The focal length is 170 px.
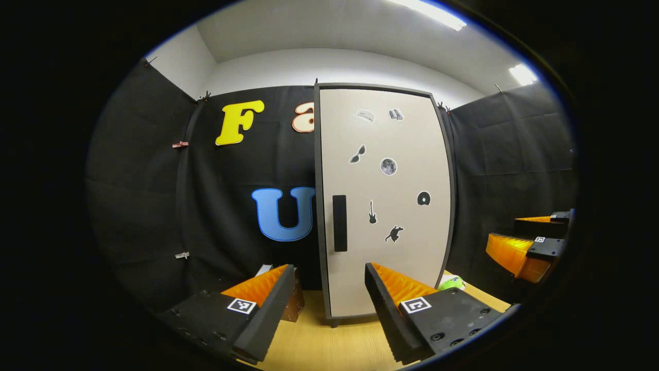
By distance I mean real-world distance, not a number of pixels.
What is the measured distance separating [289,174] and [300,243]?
42.8 cm

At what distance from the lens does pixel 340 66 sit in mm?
932

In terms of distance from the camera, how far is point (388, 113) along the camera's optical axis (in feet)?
1.324

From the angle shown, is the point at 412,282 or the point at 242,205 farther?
the point at 242,205

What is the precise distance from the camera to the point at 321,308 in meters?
0.605

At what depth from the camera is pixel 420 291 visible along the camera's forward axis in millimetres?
80

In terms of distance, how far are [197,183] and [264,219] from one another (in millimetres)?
466

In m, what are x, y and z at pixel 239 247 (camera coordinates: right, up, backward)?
(-0.503, -0.372, -0.774)

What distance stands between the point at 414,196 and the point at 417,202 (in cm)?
2.1

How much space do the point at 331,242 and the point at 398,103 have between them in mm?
491

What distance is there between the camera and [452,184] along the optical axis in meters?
0.389

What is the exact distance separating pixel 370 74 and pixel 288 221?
1286 millimetres

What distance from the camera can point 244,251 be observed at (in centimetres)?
77.8

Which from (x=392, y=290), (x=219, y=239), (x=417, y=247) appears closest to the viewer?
(x=392, y=290)

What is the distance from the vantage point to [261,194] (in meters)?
0.811

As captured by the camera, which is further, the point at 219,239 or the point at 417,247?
the point at 219,239

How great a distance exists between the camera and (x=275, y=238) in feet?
2.682

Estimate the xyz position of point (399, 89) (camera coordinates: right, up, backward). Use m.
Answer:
(0.230, 0.370, -0.414)

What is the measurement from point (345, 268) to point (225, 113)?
108.8 cm

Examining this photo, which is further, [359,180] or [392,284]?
[359,180]

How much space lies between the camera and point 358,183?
15.55 inches

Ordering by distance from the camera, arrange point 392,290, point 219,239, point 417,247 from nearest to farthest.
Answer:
1. point 392,290
2. point 417,247
3. point 219,239

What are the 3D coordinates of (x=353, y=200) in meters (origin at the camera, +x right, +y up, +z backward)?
(0.058, -0.033, -0.394)
